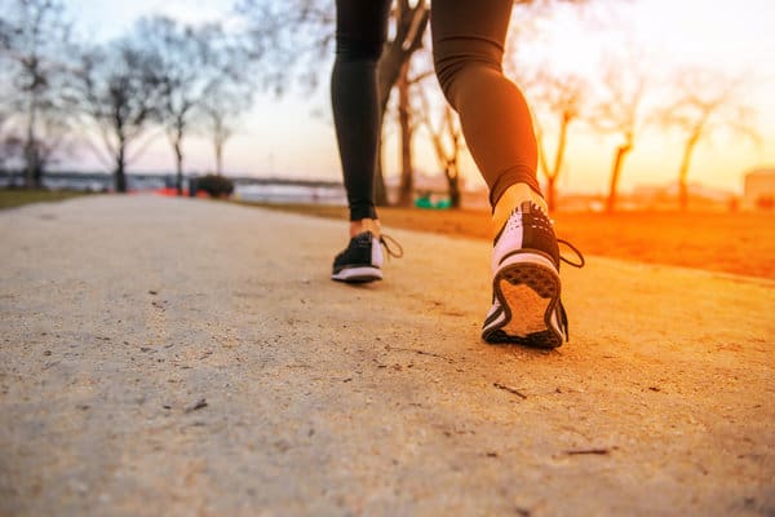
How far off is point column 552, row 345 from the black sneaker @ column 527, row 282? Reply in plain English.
The 3D distance between the black sneaker @ column 527, row 282 and point column 552, row 345 comes to 0.093 m.
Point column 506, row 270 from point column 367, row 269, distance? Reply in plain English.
Going straight from point column 506, row 270 to point column 367, row 269 covers 0.436 m.
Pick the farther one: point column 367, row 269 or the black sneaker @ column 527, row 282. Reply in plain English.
Between point column 367, row 269 and the black sneaker @ column 527, row 282, the object deeper in the scene is point column 367, row 269.
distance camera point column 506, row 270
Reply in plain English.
Judging by eye, point column 506, row 270 is 0.850 m from the camera.
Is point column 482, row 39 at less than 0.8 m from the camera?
no
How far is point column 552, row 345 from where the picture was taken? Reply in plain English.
Looking through the camera, point column 552, row 345 is about 0.882 m away.
